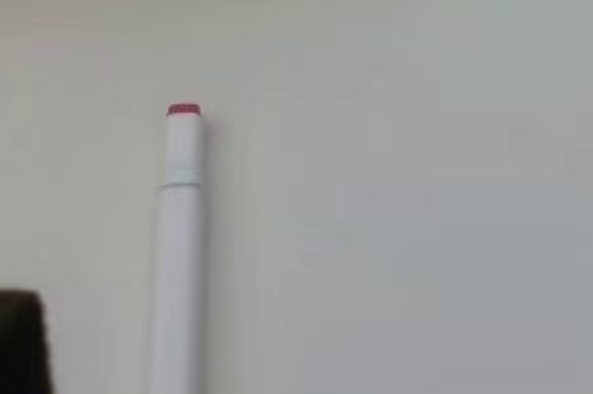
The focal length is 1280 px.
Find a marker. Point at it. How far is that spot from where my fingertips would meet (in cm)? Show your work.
Where the fingertips would meet: at (484, 349), depth ≈ 12.0 cm
Marker: at (173, 314), depth ≈ 40.7 cm
Forward = object depth - fingertip depth = 40.7 - 12.0 = 28.7 cm
Right of the fingertips ≈ -8.7 cm
Down from the fingertips ≈ 6.2 cm
Total distance = √(forward² + right² + down²) = √(28.7² + (-8.7)² + 6.2²) = 30.6 cm
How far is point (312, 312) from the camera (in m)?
0.418
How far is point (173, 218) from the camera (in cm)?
43.3
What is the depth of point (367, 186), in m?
0.452
